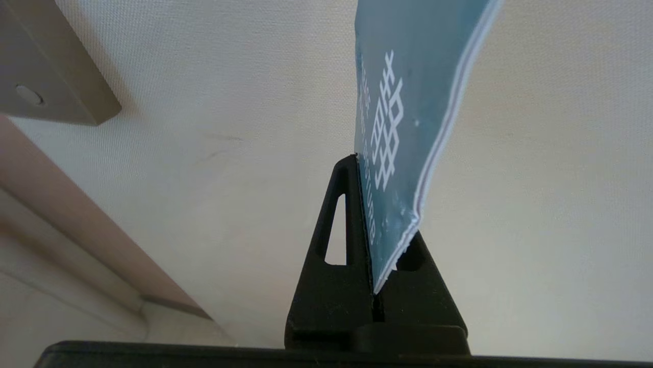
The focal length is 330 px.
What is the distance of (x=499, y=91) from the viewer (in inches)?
6.22

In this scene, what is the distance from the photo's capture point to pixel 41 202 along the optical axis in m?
0.55

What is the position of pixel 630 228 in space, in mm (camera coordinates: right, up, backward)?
(202, -29, -218)

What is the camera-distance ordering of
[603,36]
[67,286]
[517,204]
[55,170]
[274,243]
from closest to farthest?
[603,36] → [517,204] → [274,243] → [55,170] → [67,286]

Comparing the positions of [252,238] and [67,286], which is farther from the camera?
[67,286]

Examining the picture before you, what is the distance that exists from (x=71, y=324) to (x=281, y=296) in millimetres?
535

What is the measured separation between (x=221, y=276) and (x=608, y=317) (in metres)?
0.45

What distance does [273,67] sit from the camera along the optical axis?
17.3cm

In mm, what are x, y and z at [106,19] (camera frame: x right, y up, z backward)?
(-116, 87, -171)

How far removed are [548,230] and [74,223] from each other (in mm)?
713

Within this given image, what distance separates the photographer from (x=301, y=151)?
0.715ft

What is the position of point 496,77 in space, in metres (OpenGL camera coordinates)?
(0.078, 0.050, -0.153)

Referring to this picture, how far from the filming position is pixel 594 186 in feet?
0.63

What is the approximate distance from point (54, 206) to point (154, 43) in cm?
53.7

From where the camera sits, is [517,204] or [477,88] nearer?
[477,88]

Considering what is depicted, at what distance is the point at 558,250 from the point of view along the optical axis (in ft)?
0.82

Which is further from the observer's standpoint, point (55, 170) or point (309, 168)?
point (55, 170)

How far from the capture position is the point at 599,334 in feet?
1.25

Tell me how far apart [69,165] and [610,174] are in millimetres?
413

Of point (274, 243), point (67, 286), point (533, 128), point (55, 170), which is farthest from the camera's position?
point (67, 286)

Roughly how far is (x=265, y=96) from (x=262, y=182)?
0.278ft

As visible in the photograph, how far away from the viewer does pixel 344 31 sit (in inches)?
5.92

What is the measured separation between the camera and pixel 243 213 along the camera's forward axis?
301 mm
